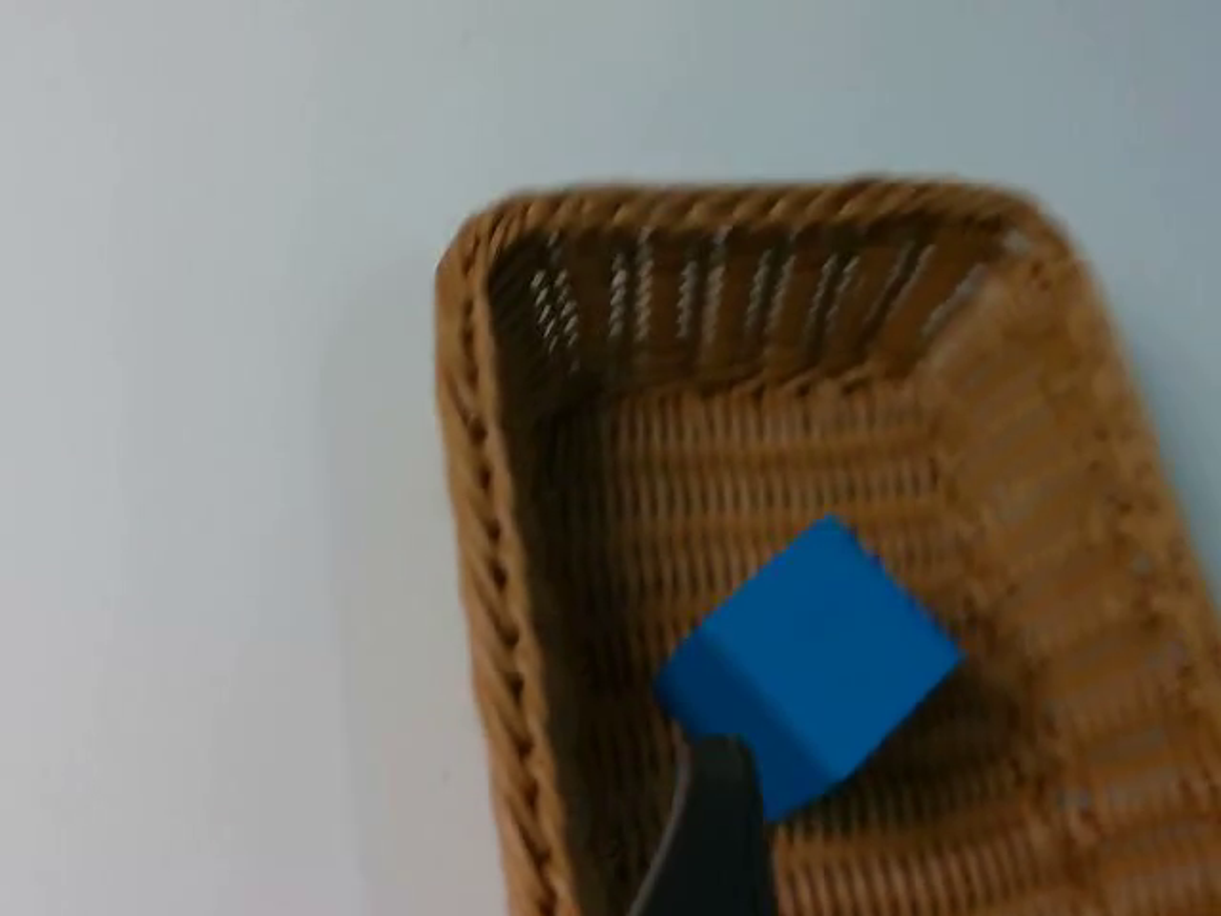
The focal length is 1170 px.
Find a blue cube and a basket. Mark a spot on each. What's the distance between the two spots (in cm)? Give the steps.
Blue cube: pixel (821, 653), depth ≈ 29.2 cm
Basket: pixel (683, 373), depth ≈ 38.0 cm
Difference across the image ≈ 8.3 cm
Depth difference = 38.0 - 29.2 = 8.8 cm
Straight-line distance = √(difference across the image² + depth difference²) = √(8.3² + 8.8²) = 12.1 cm
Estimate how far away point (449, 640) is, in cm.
34.0
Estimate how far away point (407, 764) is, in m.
0.323
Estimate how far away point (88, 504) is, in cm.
33.6
